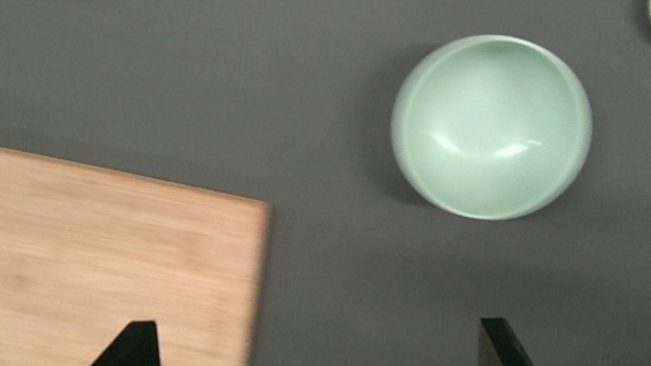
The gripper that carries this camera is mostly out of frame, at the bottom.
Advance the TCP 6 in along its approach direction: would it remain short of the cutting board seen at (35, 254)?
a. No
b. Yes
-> b. Yes
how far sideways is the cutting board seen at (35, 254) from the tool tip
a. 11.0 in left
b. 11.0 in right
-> a. 11.0 in left
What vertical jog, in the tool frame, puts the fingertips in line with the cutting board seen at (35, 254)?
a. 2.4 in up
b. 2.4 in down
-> b. 2.4 in down
